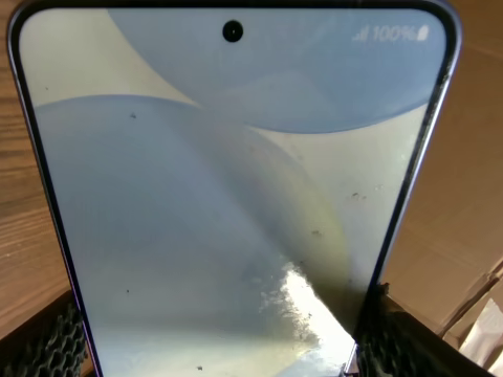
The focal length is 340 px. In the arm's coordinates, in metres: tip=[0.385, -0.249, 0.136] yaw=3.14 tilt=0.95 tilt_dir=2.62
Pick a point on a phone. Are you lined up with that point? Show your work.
Phone: pixel (231, 116)
Going straight down, the gripper lands at: (205, 309)
Gap right in the image ~ 0.013 m
Gap up in the image ~ 0.056 m
Image right, in the arm's axes = (cos(yaw), sin(yaw)) = (cos(3.14), sin(3.14)) = (-1.000, 0.002)
Image up, in the arm's axes = (-sin(yaw), cos(yaw)) = (-0.002, -1.000)
Move = gap right * image right + gap up * image up = 0.013 * (-1.000, 0.002) + 0.056 * (-0.002, -1.000) = (-0.013, -0.056) m
Goal = tip + move = (0.385, -0.249) + (-0.013, -0.056) = (0.372, -0.305) m
Length of the move = sqrt((-0.013)**2 + (-0.056)**2) = 0.057 m
Lined up (within 0.02 m)? 0.057 >= 0.02, so no
